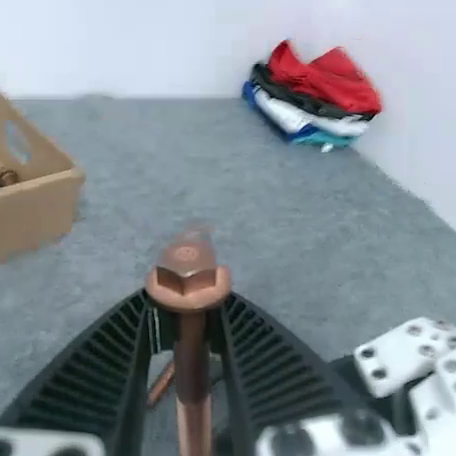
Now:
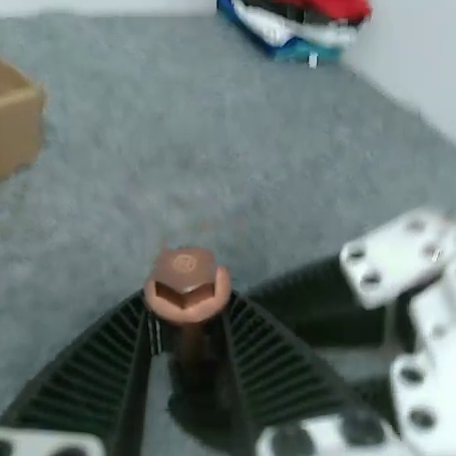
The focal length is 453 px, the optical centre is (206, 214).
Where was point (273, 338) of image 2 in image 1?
on the gripper
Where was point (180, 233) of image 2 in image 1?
hidden
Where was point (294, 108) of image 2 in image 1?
[306, 191]
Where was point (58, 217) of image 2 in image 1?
[84, 285]
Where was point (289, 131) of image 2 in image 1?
[301, 213]
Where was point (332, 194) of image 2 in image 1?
[339, 276]
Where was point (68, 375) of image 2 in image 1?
on the gripper
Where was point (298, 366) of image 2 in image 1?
on the gripper
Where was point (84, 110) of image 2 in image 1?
[116, 187]
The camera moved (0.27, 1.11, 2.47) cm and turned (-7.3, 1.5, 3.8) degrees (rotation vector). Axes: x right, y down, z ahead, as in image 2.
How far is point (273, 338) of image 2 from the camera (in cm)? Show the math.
Match in image 1: it moves with the camera, so can't triangulate
Depth ≈ 10.0 cm
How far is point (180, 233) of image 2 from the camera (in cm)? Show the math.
Match in image 1: hidden, so can't triangulate
Depth ≈ 28.0 cm
